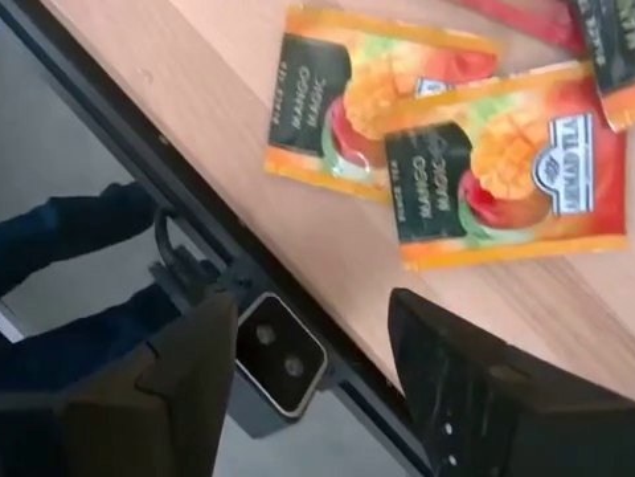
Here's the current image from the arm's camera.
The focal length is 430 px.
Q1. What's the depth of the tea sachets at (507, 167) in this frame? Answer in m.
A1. 0.16 meters

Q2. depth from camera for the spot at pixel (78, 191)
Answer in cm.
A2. 130 centimeters

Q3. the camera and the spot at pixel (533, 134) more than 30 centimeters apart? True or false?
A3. False

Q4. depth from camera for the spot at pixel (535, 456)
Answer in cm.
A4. 6 centimeters

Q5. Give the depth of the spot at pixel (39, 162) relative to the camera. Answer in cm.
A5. 131 centimeters

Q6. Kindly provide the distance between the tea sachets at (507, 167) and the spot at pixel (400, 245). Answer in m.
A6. 0.05 meters

